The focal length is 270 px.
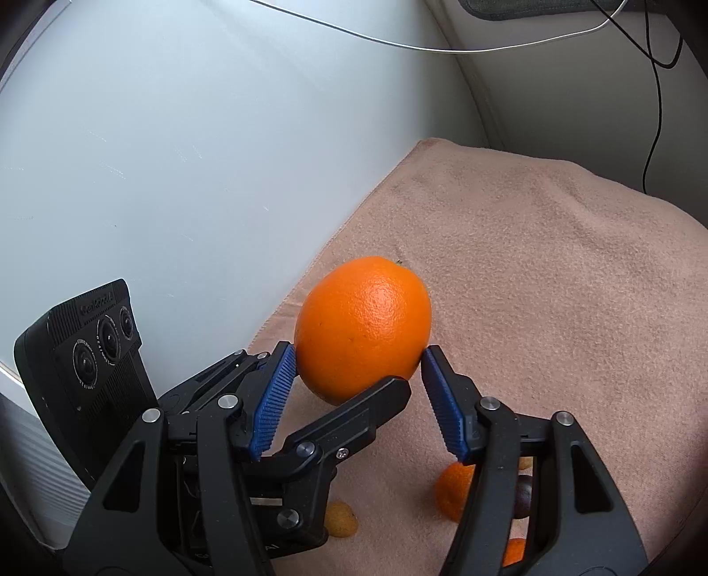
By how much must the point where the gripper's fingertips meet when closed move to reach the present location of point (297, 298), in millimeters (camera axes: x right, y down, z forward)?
(-57, -19, 128)

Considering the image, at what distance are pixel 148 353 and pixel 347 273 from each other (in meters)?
0.207

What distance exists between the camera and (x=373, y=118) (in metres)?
0.242

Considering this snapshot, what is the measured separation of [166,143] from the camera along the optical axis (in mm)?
143

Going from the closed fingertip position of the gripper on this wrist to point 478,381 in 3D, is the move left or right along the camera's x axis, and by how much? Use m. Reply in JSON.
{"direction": "right", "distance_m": 0.070}

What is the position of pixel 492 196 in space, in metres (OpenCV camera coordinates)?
(0.113, -0.069, 0.197)

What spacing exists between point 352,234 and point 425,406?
172 mm

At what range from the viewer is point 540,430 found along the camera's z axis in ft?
0.199

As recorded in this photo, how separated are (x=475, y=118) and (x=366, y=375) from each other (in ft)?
1.315

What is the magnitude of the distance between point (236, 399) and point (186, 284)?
16.2cm

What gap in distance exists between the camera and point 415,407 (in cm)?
15.2

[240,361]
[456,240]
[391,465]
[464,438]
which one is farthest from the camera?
[456,240]

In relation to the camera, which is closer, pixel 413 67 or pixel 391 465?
pixel 391 465

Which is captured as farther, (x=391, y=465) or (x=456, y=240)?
(x=456, y=240)

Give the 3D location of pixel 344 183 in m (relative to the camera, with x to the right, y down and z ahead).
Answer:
(-0.011, -0.094, 0.254)

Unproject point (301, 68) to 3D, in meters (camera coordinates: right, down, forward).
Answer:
(-0.046, -0.180, 0.178)

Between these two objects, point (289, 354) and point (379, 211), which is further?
point (379, 211)

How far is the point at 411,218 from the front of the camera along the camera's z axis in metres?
0.232

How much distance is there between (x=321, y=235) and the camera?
26.1 cm

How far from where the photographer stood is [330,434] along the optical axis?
0.086 metres

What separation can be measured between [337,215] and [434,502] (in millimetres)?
251

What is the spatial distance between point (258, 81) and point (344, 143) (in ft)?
0.332

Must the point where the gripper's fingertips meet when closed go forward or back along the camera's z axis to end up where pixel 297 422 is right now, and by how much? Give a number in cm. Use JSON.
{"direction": "forward", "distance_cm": 5.9}

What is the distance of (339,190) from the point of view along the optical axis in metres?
0.254

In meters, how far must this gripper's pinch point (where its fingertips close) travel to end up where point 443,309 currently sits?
0.077

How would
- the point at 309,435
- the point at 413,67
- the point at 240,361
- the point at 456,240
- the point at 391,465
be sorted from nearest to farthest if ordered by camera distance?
the point at 309,435
the point at 391,465
the point at 240,361
the point at 456,240
the point at 413,67

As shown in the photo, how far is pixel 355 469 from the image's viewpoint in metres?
0.146
